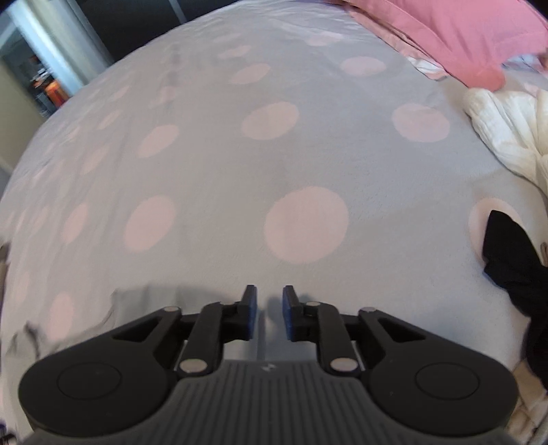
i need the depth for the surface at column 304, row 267 The camera is 186 mm from the surface at column 304, row 267.
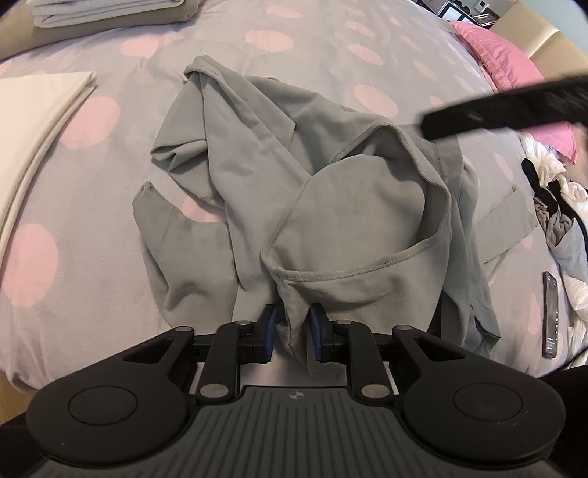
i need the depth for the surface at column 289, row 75 The camera is 287 mm from the surface at column 289, row 75.
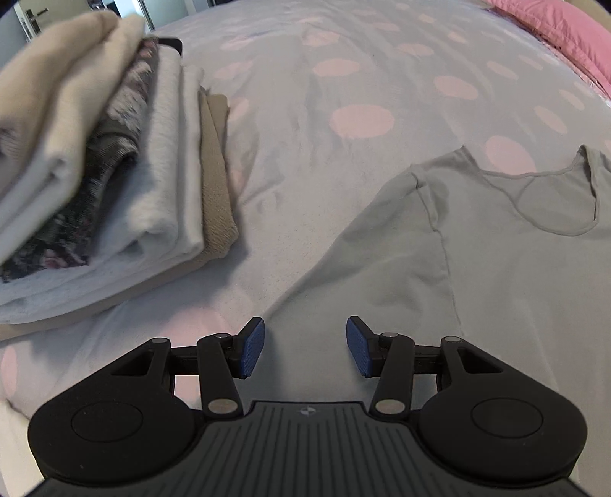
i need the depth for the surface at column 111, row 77 The camera is 122 mm from the surface at column 111, row 77.
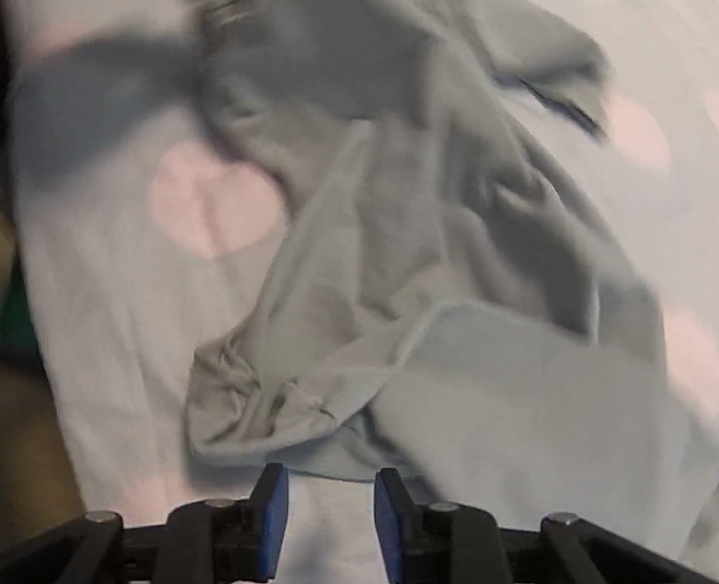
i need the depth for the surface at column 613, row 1 The camera is 376 mm from the surface at column 613, row 1.
